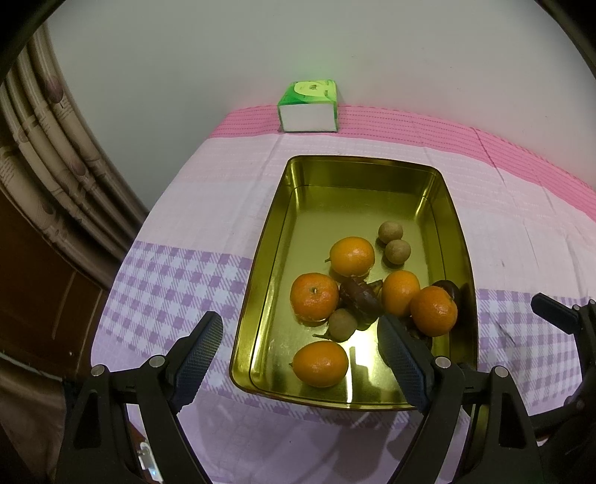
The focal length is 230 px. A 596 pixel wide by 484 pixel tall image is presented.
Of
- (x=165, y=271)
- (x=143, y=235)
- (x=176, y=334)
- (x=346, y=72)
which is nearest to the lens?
(x=176, y=334)

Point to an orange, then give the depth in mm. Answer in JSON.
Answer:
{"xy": [433, 311], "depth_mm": 131}

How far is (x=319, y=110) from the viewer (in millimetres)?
315

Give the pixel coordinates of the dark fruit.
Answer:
(449,288)

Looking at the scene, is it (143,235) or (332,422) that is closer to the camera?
(332,422)

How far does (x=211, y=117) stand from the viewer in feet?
1.584

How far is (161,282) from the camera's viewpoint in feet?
0.753

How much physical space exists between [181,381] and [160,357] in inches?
0.55

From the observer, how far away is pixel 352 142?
326mm

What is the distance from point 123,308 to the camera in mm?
216

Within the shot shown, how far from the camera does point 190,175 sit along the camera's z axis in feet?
1.085

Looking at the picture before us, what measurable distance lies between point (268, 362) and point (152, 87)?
674 mm

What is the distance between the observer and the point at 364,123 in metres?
0.362

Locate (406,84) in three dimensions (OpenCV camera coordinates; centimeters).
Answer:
(21.4, -33.4, 32.7)

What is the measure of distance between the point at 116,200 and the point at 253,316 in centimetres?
97.6

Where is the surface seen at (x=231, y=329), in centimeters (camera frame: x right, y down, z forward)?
(-6.1, 6.9, 19.5)

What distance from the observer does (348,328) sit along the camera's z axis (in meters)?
0.168

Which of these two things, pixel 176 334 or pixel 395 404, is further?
pixel 176 334

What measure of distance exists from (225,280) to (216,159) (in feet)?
0.744
